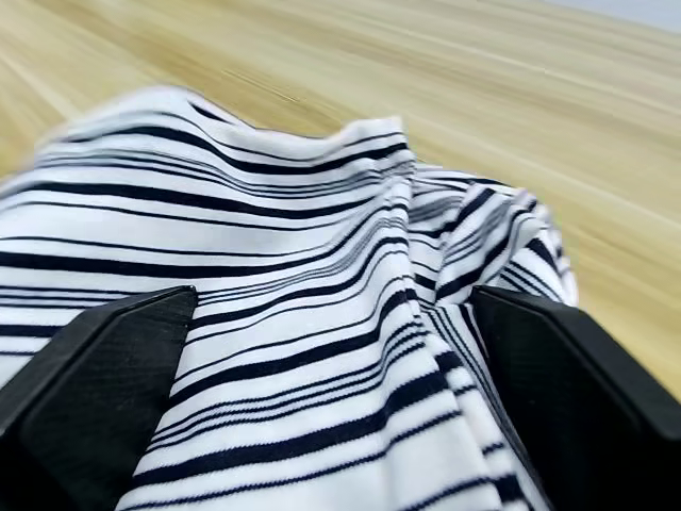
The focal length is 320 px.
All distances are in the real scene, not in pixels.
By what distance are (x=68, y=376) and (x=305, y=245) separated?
0.250 ft

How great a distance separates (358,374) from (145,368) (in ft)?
0.164

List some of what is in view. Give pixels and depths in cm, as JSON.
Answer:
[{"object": "striped cloth", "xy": [318, 214], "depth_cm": 12.6}]

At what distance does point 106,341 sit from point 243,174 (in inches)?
3.51

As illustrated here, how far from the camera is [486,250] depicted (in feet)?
0.340

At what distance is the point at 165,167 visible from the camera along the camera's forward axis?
4.84 inches

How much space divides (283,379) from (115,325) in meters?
0.039

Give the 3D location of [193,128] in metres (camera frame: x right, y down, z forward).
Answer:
(-0.060, -0.060, 0.134)

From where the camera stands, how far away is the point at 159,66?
264 millimetres

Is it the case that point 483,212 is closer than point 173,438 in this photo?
No

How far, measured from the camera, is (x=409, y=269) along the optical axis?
94 millimetres

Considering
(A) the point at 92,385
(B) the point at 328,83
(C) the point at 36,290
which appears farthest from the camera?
(B) the point at 328,83

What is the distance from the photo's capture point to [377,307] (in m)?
0.090

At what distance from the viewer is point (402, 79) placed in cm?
25.5

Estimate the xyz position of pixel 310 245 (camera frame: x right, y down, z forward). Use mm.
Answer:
(-10, -10, 117)

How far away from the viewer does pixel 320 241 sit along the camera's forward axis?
0.118 meters

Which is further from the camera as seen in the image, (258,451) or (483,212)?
(483,212)

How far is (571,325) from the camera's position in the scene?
0.063 meters
